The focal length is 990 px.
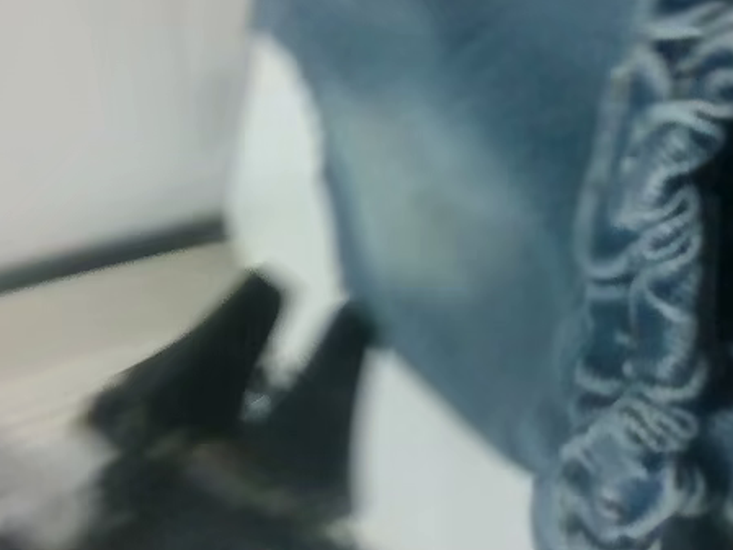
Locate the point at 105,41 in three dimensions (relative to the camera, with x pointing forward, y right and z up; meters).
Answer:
(0.674, -0.172, 0.154)

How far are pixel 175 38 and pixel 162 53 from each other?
0.018m

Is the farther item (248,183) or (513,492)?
(248,183)

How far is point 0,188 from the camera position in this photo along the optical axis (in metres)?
0.812

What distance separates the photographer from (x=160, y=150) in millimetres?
854

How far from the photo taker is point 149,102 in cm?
76.9

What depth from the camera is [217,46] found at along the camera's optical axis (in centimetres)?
72.8

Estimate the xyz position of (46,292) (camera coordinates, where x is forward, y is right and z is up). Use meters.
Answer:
(0.999, -0.317, -0.018)

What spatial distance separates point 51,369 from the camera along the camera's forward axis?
97.7 cm

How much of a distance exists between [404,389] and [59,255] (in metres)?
0.524

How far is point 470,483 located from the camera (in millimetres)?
538

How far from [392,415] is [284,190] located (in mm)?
191

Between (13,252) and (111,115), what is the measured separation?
0.247m

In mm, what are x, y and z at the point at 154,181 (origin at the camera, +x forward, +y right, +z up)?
(906, -191, 83)

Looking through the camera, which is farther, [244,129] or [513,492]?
[244,129]

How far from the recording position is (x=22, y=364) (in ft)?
3.181

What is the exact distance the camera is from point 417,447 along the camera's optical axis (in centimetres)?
61.4

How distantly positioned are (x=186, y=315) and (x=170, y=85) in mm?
335

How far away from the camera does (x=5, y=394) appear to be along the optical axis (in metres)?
0.956

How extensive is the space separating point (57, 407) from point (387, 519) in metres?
0.380
